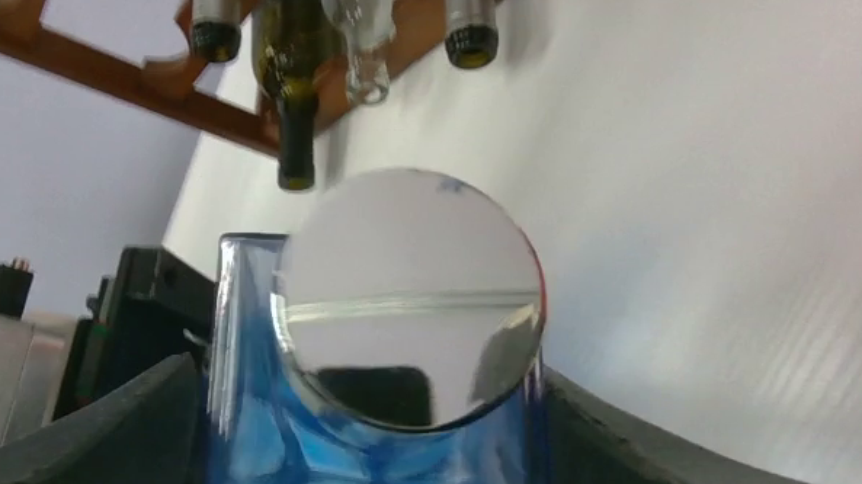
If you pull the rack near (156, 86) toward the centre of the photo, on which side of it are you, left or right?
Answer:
right
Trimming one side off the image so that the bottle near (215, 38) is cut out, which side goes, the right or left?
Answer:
left
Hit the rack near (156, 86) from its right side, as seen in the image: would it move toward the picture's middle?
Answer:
no
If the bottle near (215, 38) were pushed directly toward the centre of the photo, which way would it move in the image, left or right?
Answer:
right
